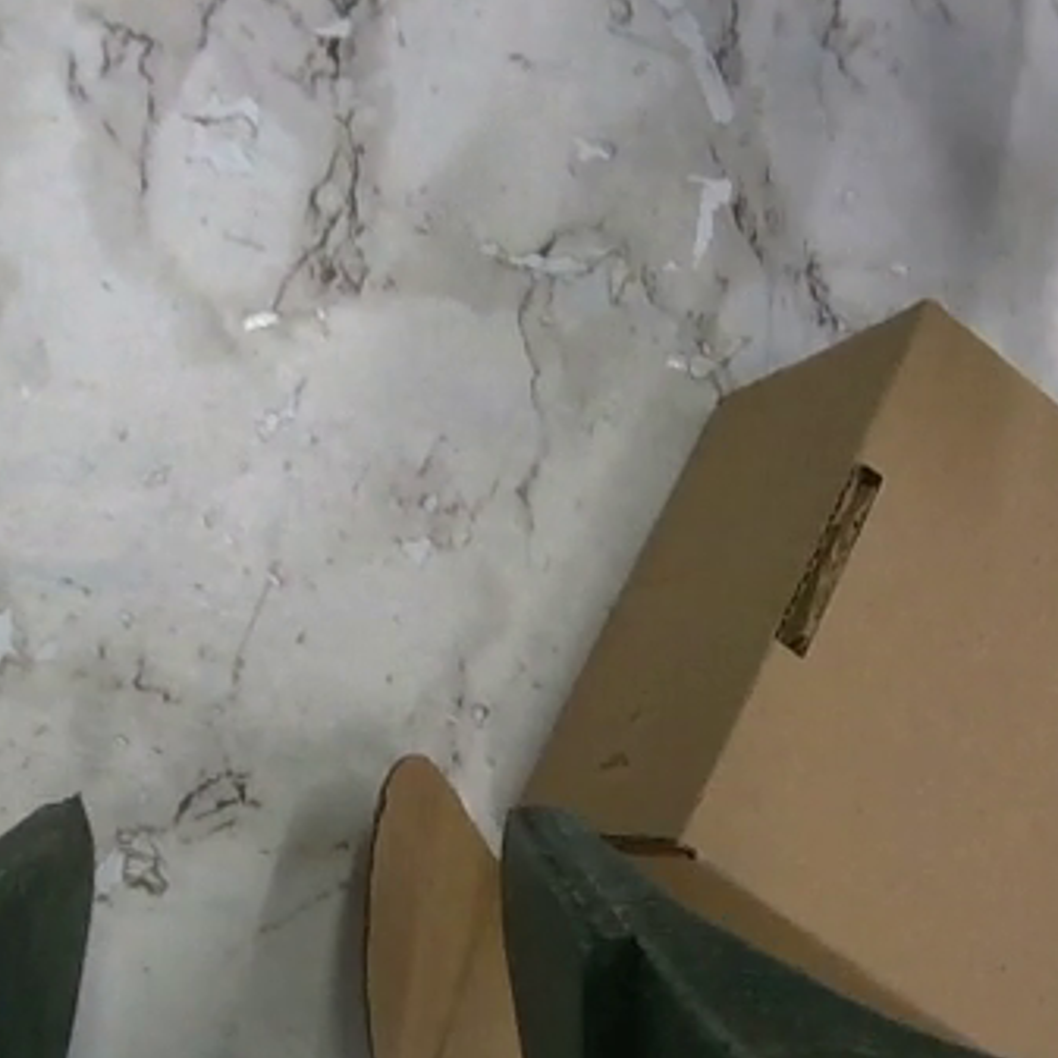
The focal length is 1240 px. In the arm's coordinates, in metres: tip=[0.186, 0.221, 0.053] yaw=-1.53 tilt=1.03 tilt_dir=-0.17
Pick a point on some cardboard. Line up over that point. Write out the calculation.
Cardboard: at (927, 698)
Where the gripper would land: (210, 825)
Offset right in the image ≈ 0.087 m
Offset up in the image ≈ 0.016 m
Image right, in the arm's axes = (cos(yaw), sin(yaw)) = (cos(-1.53), sin(-1.53)) = (0.041, -0.999)
Image up, in the arm's axes = (-sin(yaw), cos(yaw)) = (0.999, 0.041)
Move = offset right · image right + offset up · image up = 0.087 · (0.041, -0.999) + 0.016 · (0.999, 0.041) = (0.020, -0.086) m
Goal = tip + move = (0.186, 0.221) + (0.020, -0.086) = (0.206, 0.135) m
Distance to move = √(0.020² + (-0.086)²) = 0.088 m
Lined up already (within 0.02 m)? 0.088 ≥ 0.02, so no
